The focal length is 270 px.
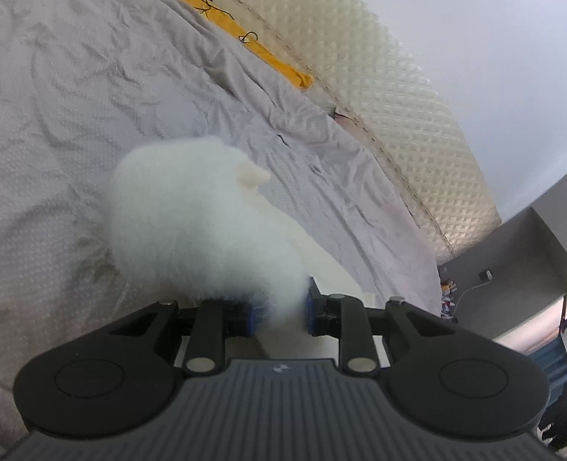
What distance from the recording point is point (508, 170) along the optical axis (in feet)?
3.760

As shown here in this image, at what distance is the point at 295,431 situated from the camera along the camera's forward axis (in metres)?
0.042

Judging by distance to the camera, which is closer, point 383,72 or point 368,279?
point 368,279

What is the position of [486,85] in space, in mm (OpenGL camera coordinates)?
(1005, 705, -927)

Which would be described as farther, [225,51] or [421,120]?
[421,120]

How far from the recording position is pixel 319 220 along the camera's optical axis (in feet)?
2.025

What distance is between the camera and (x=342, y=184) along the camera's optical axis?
82.8 centimetres

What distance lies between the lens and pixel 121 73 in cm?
35.2

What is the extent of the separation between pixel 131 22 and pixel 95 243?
571mm

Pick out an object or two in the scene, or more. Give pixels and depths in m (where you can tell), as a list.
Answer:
- white fluffy garment (195,224)
- grey bedsheet (63,100): 0.248 m

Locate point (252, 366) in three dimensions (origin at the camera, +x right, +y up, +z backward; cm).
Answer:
(-0.8, -3.4, -6.3)

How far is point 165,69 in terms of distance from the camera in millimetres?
464

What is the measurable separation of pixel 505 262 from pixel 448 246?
55.6cm

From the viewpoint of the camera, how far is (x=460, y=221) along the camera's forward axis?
1254mm

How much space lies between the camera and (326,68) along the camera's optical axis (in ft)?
3.183

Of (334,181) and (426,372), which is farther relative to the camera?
(334,181)

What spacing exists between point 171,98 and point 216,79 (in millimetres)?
230

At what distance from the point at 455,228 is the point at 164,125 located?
144.5 cm
